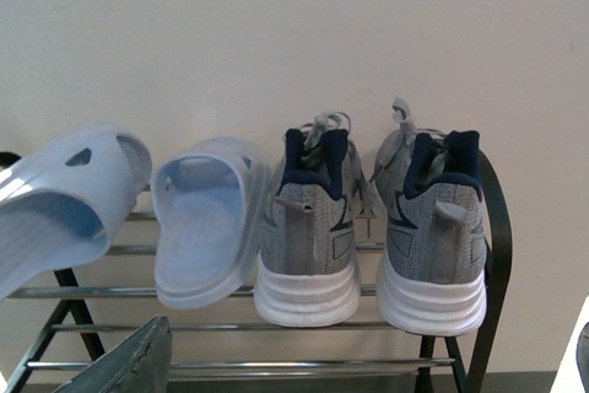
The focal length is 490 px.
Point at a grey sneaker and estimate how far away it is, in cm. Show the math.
Pixel: (431, 273)
Edges: (425, 130), (434, 334)
Apparent size = sqrt((434 - 425)**2 + (334 - 130)**2) = 204 px
Real size ~ 14.3 cm
Depth = focal length * real size / apparent size = 490 * 14.3 / 204 = 34.3 cm
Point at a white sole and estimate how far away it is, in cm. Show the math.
Pixel: (417, 307)
Edges: (377, 288), (485, 311)
Apparent size = sqrt((485 - 377)**2 + (311 - 288)**2) = 110 px
Real size ~ 7.8 cm
Depth = focal length * real size / apparent size = 490 * 7.8 / 110 = 34.7 cm
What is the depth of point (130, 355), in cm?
8.4
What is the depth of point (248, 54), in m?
0.501
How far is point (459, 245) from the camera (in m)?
0.314
